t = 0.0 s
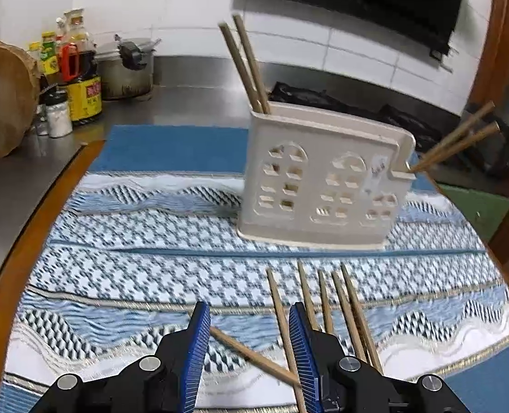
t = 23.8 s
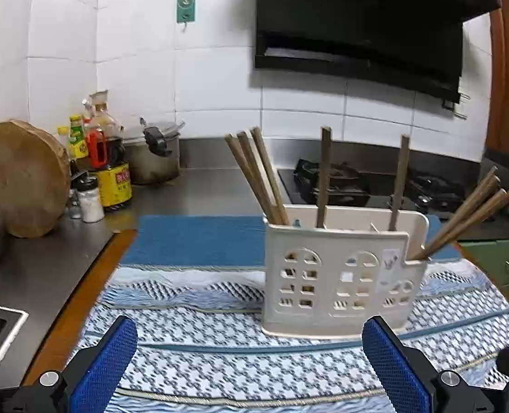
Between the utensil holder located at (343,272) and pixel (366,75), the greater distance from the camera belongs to pixel (366,75).
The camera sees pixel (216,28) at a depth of 89.7 cm.
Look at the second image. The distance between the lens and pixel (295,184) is 91.6 cm.
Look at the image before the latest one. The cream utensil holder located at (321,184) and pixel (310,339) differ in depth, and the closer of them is pixel (310,339).
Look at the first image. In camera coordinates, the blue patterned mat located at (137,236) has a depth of 29.9 cm.
